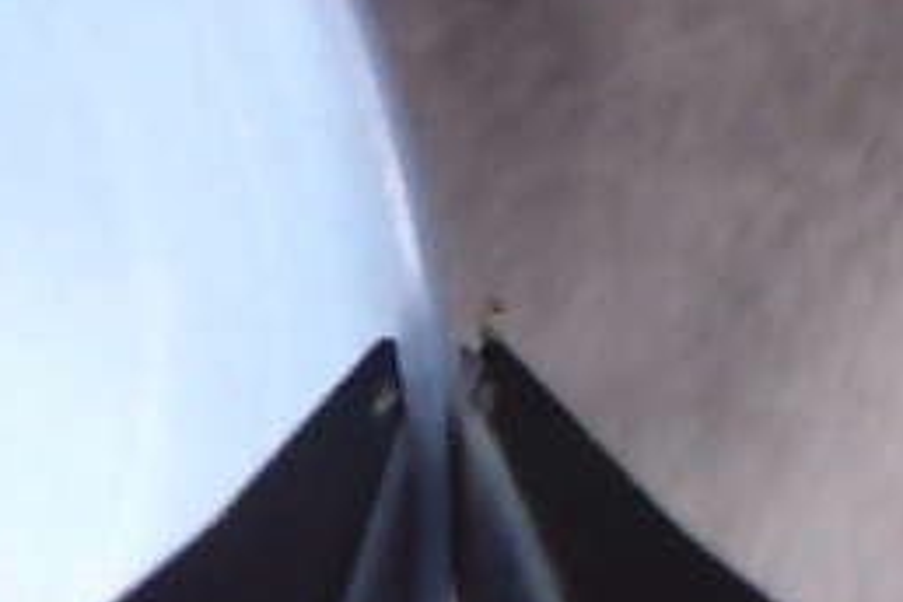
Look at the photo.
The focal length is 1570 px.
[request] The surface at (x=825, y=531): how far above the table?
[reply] ~0.0 cm
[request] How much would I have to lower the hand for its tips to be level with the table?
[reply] ~8.0 cm
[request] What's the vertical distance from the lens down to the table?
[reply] ~19.0 cm
